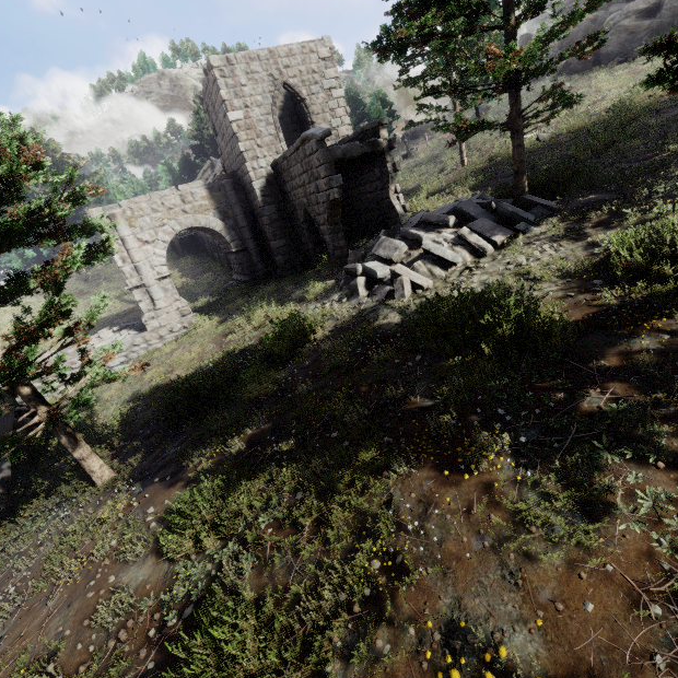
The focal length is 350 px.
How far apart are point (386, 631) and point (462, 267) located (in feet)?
25.7

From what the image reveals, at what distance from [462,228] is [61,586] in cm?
1148

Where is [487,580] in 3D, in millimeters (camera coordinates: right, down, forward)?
(1246, 2025, 2943)

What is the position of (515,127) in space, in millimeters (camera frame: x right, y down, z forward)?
(5046, -6056, 10030)

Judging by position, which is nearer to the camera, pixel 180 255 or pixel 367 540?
pixel 367 540

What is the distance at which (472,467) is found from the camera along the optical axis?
386 centimetres

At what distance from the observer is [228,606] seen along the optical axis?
3.82 metres

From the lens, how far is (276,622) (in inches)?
126

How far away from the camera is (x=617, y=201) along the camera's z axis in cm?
831

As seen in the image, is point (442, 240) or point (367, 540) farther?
point (442, 240)

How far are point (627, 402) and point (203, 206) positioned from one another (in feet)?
63.5

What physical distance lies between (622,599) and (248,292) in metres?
18.4

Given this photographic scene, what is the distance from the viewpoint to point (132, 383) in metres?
14.2

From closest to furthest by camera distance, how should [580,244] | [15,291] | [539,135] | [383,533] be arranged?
[383,533]
[15,291]
[580,244]
[539,135]

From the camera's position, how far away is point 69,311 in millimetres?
6547

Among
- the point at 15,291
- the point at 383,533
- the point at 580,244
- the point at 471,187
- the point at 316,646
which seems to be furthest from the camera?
the point at 471,187

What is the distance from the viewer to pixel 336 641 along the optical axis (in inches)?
119

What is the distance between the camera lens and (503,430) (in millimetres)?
4121

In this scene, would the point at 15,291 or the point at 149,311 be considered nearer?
the point at 15,291

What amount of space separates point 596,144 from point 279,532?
52.5 feet

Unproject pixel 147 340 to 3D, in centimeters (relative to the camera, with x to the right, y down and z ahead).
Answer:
(-949, 6, 1727)

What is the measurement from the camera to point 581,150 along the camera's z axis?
43.1 ft

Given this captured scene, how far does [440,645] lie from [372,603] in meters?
0.70
